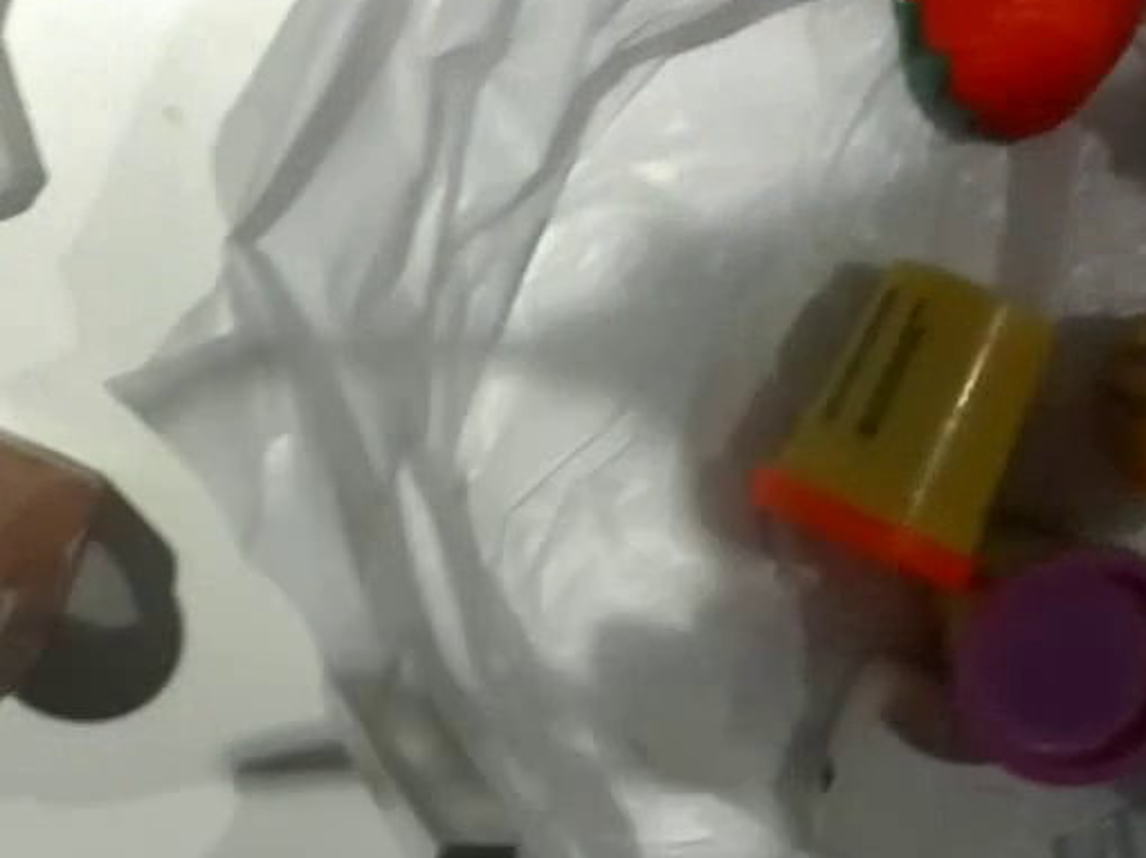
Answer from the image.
> What's the z-distance of the red strawberry from the camera?
[1] 59.7 centimeters [2] 30.1 centimeters [3] 15.2 centimeters
[2] 30.1 centimeters
> How much does the yellow tub measure along its longest side?
[1] 12.4 centimeters [2] 5.9 centimeters [3] 2.8 centimeters
[2] 5.9 centimeters
> In this image, is the yellow tub narrower than 2 centimeters?
[1] Yes [2] No
[2] No
> Calculate the distance from the red strawberry near x=1030, y=3 to the yellow tub near x=924, y=409.
[1] 3.8 centimeters [2] 7.6 centimeters
[2] 7.6 centimeters
> depth from camera for the yellow tub
[1] 16.2 centimeters [2] 32.8 centimeters
[2] 32.8 centimeters
